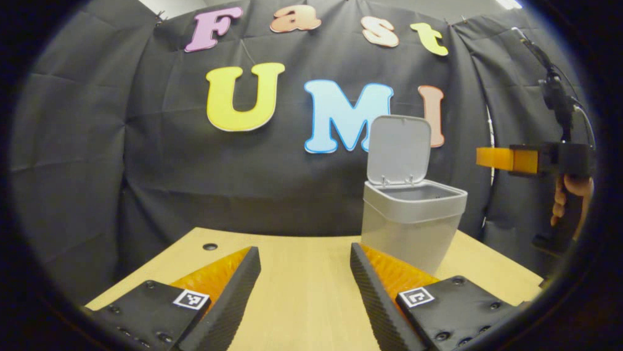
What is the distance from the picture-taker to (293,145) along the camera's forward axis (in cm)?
79.3

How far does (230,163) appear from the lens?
0.778 metres

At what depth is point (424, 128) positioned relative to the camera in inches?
21.37

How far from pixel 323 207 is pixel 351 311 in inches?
20.63

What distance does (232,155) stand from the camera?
0.772 m

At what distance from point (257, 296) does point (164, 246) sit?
0.781 meters

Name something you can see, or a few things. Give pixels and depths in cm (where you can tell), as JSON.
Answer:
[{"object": "grey desktop garbage bin", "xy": [410, 226], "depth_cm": 37.3}, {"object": "wooden tabletop", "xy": [302, 319]}]

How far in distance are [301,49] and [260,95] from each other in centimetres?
31.6

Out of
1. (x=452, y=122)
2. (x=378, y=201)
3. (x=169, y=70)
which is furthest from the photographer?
(x=452, y=122)

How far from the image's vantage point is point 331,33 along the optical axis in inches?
27.43

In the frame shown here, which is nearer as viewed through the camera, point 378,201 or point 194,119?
point 378,201

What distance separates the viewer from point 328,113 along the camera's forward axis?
0.761 metres

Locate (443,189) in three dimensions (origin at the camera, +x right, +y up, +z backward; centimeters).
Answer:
(37.3, -4.9, -46.8)

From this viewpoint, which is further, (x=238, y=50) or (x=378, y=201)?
(x=238, y=50)

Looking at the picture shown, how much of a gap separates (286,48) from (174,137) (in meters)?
0.687

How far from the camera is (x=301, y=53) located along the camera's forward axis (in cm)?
71.8

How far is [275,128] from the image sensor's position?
76.8 cm

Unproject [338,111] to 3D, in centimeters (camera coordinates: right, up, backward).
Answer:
(11.4, 29.3, -76.3)
